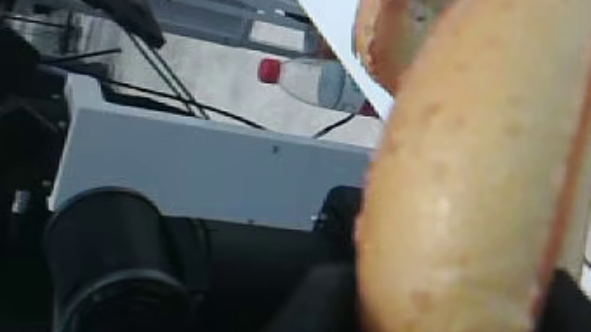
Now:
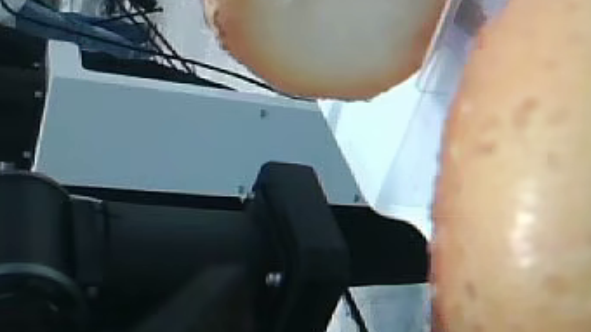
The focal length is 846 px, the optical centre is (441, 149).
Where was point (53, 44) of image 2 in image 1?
[72, 77]
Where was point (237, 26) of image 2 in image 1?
[386, 55]
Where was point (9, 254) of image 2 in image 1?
[125, 263]
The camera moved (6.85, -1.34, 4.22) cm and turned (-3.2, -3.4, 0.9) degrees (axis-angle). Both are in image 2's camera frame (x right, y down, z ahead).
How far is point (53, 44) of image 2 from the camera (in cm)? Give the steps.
In image 1: (72, 77)
Lens distortion: small
Without the rotation = (72, 77) rotated by (3.2, 3.4, -0.9) degrees = (127, 37)
Disparity in x = 127 − 53 = 74 px
Pixels from centre = 127 − 441 = -314 px
Depth = (focal length × move right − pixels from centre × move ahead) / disparity = (846 × 6.85 − (-314) × 4.22) / 74 = (5795.1 − (-1325.08)) / 74 = 7120.18 / 74 = 96.2 cm
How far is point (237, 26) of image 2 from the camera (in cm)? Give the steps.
In image 1: (386, 55)
Lens distortion: small
Without the rotation = (386, 55) rotated by (3.2, 3.4, -0.9) degrees = (434, 8)
Disparity in x = 434 − 237 = 197 px
Pixels from centre = 434 − 441 = -7 px
Depth = (focal length × move right − pixels from centre × move ahead) / disparity = (846 × 6.85 − (-7) × 4.22) / 197 = (5795.1 − (-29.54)) / 197 = 5824.64 / 197 = 29.6 cm
